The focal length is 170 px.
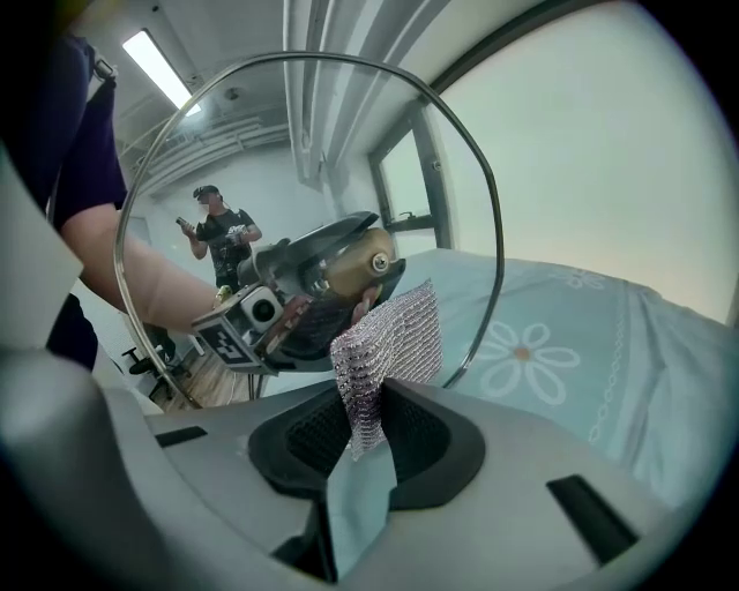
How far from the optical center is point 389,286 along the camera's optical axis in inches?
5.64

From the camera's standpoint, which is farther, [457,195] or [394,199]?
[394,199]

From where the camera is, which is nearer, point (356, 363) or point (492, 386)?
point (356, 363)

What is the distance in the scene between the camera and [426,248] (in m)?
1.492

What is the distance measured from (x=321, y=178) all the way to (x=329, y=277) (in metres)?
2.835

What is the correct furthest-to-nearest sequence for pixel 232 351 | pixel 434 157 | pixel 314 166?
pixel 314 166 → pixel 434 157 → pixel 232 351

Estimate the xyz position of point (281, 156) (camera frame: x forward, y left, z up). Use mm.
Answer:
(2085, 1355, 2109)

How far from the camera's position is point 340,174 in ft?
6.727

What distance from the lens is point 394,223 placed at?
1833 millimetres

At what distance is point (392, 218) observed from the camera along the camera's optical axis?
191.6 cm

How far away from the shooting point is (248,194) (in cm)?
213.7

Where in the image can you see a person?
(221,237)

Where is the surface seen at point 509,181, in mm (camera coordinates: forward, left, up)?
(636, -690, 557)

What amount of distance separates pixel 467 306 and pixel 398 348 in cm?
26.6

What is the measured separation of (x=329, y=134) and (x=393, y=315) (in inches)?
87.18

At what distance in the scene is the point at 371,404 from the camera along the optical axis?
0.295ft

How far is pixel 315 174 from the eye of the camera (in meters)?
2.295

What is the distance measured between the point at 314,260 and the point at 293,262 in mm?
20

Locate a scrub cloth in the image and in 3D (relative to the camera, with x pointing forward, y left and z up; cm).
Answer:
(392, 345), at (10.7, -1.4, -3.2)
